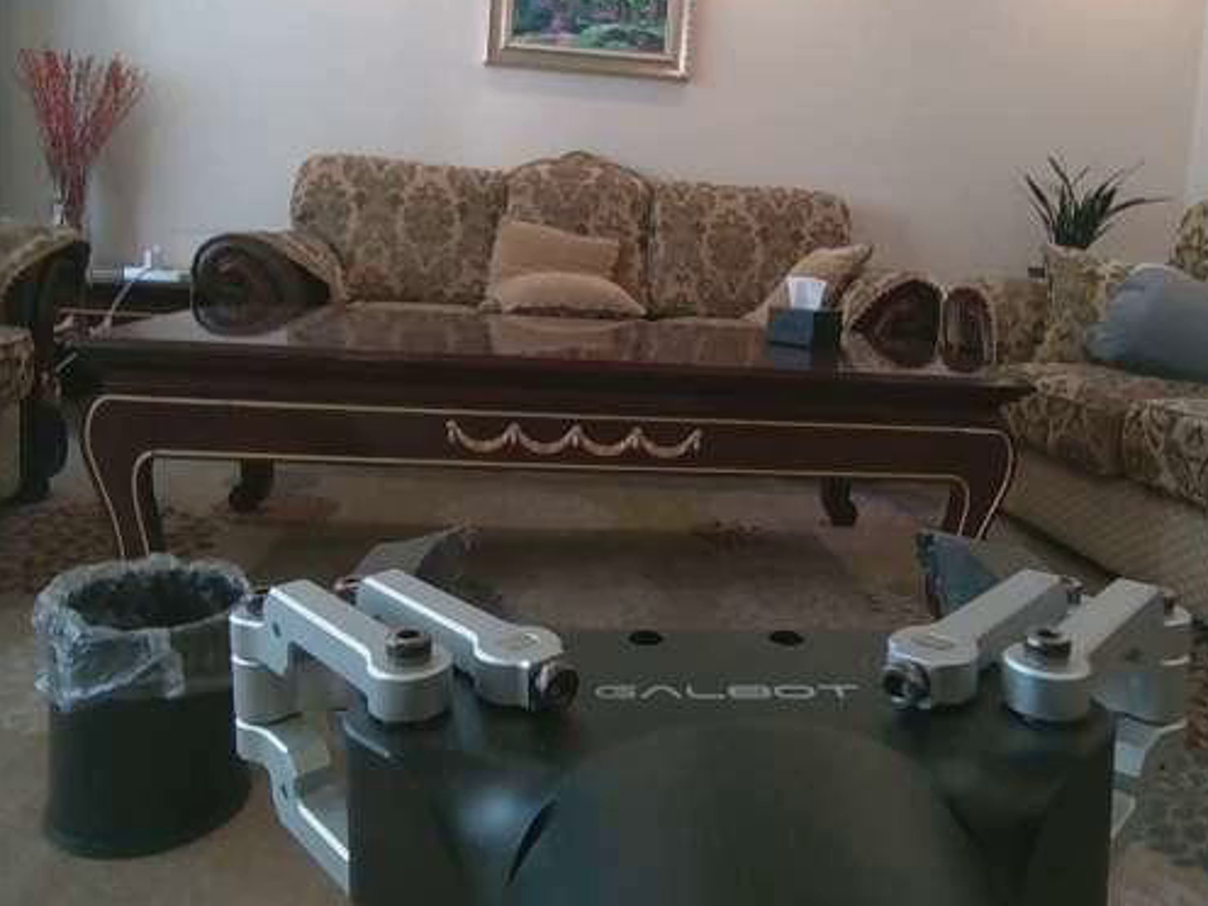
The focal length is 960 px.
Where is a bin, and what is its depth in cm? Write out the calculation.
Location: (142, 700)
Edge pixels: (141, 561), (141, 853)
Size in pixels = 853 - 561 = 292 px
Real size ≈ 34.7 cm
Depth = focal length * real size / size in pixels = 960 * 34.7 / 292 = 114.1 cm
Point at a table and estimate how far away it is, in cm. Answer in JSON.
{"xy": [539, 407], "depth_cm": 170.8}
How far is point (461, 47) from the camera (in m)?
3.711
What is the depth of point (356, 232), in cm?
340.9
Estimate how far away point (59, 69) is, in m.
3.339
